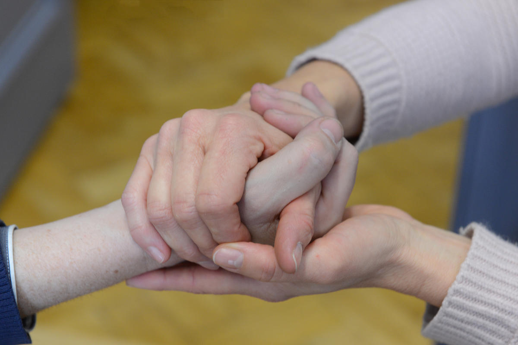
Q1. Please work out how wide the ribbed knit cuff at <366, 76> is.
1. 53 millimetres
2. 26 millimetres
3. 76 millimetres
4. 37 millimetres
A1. 3

